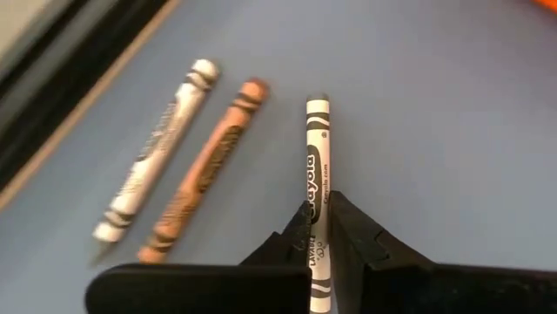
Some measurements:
Q: The spot at x=370, y=19 — depth?
A: I'd estimate 111 millimetres.
Q: The white-wrapped crayon at x=318, y=166 — depth?
A: I'd estimate 102 millimetres.
Q: The spot at x=290, y=45 — depth?
A: I'd estimate 110 millimetres.
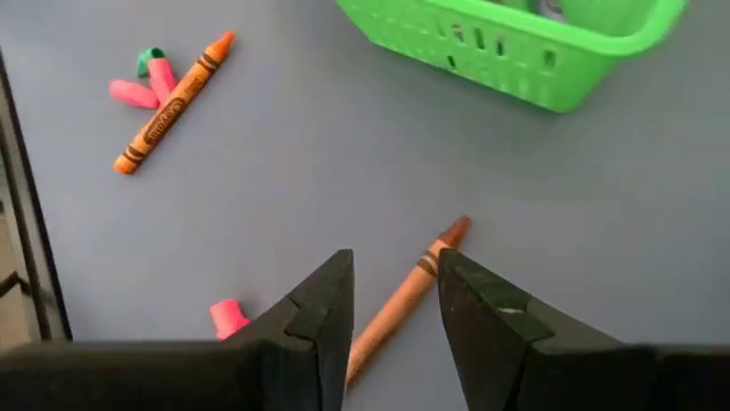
Q: The orange crayon at x=171, y=103 — depth?
A: I'd estimate 189 millimetres.
Q: The spot at x=479, y=125 — depth?
A: I'd estimate 144 millimetres.
Q: The brown crayon at x=399, y=308 — depth?
A: I'd estimate 130 millimetres.
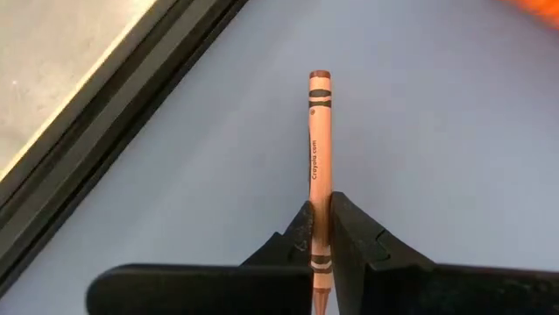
Q: The pale orange crayon at x=321, y=148 — depth?
A: I'd estimate 104 millimetres.
Q: The spot at x=145, y=59 — depth?
A: I'd estimate 115 millimetres.
Q: The spot at x=246, y=198 — depth?
A: I'd estimate 123 millimetres.
